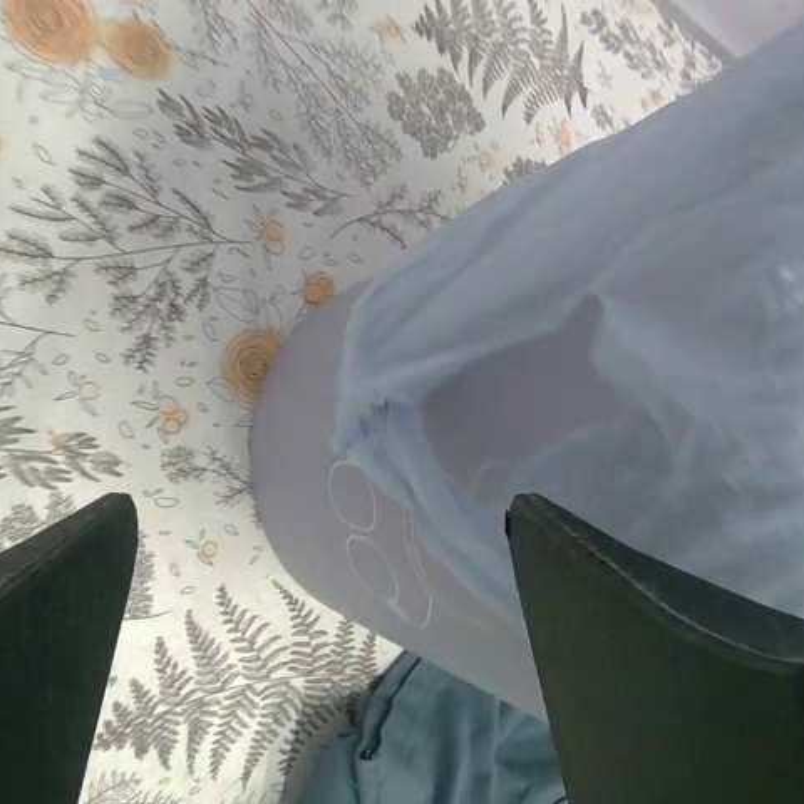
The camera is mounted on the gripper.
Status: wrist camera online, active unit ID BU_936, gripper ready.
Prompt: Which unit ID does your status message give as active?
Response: The active unit ID is BU_936.

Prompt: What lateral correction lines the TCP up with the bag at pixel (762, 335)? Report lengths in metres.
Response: Centering the tool tip on the bag at pixel (762, 335) calls for a sideways translation of 0.076 metres right.

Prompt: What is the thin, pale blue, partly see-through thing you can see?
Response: A plastic bag

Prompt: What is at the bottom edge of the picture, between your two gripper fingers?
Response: Teal fabric

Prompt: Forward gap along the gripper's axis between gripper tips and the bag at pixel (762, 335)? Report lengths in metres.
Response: To be level with the bag at pixel (762, 335), the gripper must still advance 0.008 metres.

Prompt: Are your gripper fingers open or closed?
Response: Your gripper fingers are open, with a wide gap between them.

